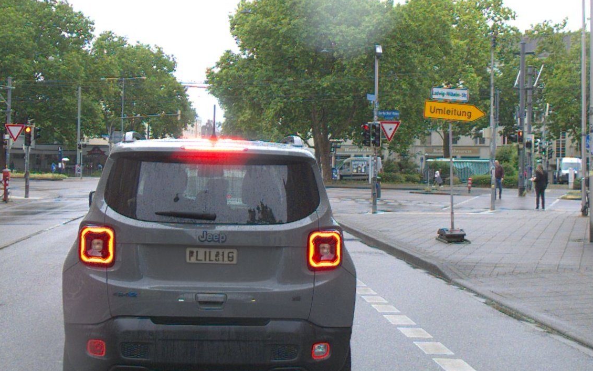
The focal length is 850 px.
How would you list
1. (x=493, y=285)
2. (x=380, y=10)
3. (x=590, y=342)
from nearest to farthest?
1. (x=590, y=342)
2. (x=493, y=285)
3. (x=380, y=10)

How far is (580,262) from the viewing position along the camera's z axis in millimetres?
13214

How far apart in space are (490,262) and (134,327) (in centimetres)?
953

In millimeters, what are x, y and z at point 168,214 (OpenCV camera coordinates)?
(-721, 154, 4742)

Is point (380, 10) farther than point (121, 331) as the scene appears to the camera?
Yes

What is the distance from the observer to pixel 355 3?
7594cm

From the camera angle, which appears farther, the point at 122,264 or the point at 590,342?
the point at 590,342

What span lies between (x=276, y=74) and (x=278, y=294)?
68627 mm

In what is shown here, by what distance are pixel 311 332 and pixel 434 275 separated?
8285 mm

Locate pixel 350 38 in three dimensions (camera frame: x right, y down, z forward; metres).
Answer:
(4.42, -11.44, 69.38)

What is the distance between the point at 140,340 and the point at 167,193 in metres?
0.80

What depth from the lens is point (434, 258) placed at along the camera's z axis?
46.2 ft

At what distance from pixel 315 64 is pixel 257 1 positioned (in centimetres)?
768

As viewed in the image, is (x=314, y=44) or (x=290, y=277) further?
(x=314, y=44)

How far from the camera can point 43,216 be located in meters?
25.4

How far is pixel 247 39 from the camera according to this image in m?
75.6

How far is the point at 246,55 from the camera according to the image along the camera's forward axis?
251ft

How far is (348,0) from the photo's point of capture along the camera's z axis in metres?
73.1

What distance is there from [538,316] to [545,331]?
0.78m

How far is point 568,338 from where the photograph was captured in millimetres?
8211

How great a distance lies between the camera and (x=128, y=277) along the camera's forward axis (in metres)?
4.73

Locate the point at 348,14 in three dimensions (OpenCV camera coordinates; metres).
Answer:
(4.45, -14.04, 72.96)

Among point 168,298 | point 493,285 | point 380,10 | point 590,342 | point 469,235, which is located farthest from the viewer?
point 380,10
